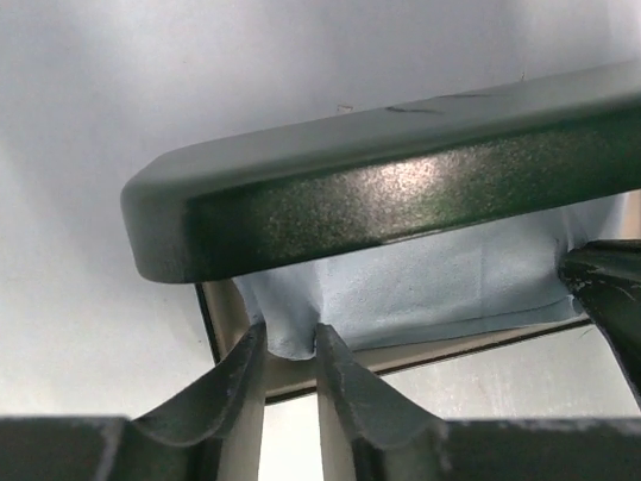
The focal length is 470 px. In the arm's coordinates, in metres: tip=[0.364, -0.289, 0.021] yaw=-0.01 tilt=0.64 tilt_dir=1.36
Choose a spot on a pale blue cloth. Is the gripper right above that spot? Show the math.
Pale blue cloth: pixel (477, 279)
Spot straight below the gripper: (289, 322)
Offset right in the image ≈ 0.067 m
Offset up in the image ≈ 0.010 m
Image right, in the arm's axes = (cos(yaw), sin(yaw)) = (cos(-0.01), sin(-0.01)) = (1.000, -0.010)
Image up, in the arm's axes = (-sin(yaw), cos(yaw)) = (0.010, 1.000)
Move = offset right × image right + offset up × image up = 0.067 × (1.000, -0.010) + 0.010 × (0.010, 1.000) = (0.067, 0.009) m
Target = tip + move = (0.364, -0.289) + (0.067, 0.009) = (0.431, -0.280) m
Distance to move = √(0.067² + 0.009²) = 0.068 m
Lined up (within 0.02 m)? 0.068 ≥ 0.02, so no
